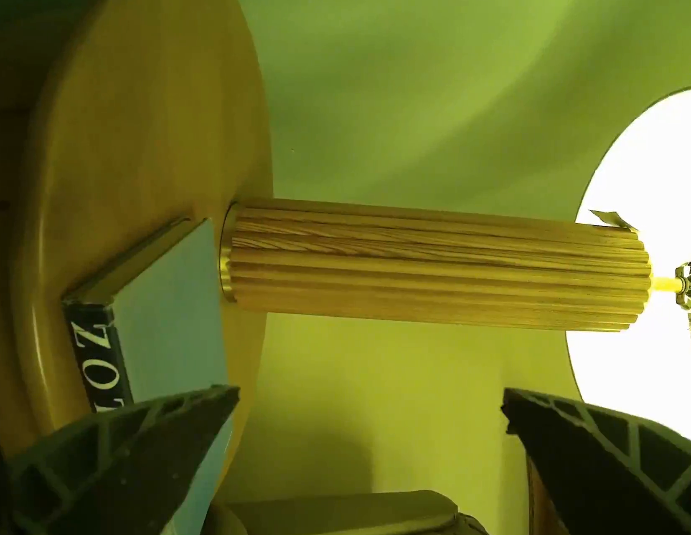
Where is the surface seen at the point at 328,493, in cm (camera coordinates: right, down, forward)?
(-5.3, 63.9, 109.8)

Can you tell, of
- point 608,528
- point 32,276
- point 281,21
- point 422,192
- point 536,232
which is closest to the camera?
point 608,528

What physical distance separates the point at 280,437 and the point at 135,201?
1.05 m

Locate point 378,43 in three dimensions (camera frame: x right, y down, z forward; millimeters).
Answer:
(46, -326, 575)

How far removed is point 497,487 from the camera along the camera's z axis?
111.8cm

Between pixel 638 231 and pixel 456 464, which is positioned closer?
pixel 638 231

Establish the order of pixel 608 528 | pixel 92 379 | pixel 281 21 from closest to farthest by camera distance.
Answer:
pixel 608 528 → pixel 92 379 → pixel 281 21

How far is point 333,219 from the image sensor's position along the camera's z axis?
1.280ft

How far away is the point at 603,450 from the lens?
64 millimetres

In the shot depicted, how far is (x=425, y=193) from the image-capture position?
1063mm

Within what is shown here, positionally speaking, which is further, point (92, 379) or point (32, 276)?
point (92, 379)

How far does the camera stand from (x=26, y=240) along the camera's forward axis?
0.15m

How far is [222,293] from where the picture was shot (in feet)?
1.31

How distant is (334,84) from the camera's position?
2.198 feet

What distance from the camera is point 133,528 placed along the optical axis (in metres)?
0.07

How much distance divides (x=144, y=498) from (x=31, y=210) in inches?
5.32

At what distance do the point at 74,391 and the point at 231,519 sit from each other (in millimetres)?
517

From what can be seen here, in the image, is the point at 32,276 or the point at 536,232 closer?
the point at 32,276

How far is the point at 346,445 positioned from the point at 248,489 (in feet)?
0.98

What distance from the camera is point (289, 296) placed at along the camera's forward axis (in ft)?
1.28

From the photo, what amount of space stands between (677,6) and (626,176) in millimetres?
239

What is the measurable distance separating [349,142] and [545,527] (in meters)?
1.18

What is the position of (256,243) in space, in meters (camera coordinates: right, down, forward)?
(-0.083, -0.022, 0.380)
